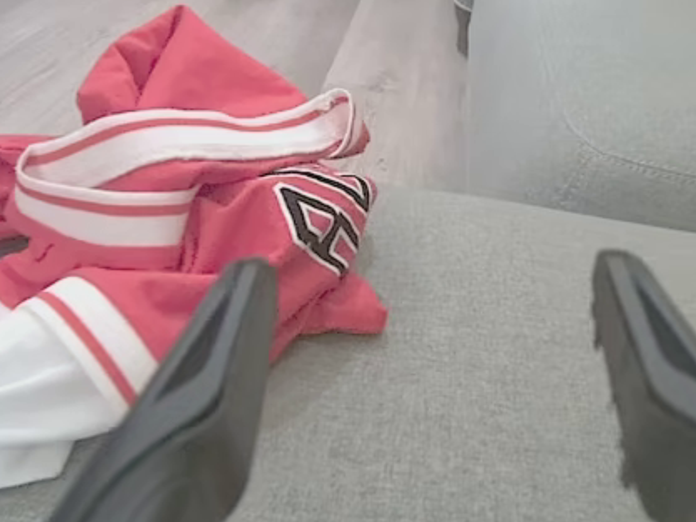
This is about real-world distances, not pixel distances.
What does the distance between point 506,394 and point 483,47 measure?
962mm

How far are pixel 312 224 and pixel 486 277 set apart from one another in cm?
11.3

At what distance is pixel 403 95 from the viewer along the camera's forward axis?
1.582 metres

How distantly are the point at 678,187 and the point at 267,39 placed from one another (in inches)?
50.47

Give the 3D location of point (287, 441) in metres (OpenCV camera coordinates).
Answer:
(-0.019, 0.059, 0.275)

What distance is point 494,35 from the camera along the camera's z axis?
1.110m

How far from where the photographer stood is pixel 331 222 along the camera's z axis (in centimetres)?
30.1

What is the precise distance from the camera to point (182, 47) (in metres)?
0.356

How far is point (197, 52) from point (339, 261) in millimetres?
118

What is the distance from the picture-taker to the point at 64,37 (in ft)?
5.212

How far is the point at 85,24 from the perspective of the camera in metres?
1.668

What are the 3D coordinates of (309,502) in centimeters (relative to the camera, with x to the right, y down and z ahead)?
(-1.1, 7.3, 25.5)

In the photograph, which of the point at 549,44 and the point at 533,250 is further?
the point at 549,44

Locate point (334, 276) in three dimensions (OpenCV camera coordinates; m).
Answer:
(-0.004, 0.005, 0.310)

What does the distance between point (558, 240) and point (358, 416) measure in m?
0.185

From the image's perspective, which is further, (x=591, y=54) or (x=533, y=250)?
(x=591, y=54)

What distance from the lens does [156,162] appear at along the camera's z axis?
0.278 m

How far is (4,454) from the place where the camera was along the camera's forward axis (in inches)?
9.85

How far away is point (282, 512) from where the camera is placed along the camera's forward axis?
0.825 feet

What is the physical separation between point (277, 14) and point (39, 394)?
5.855ft
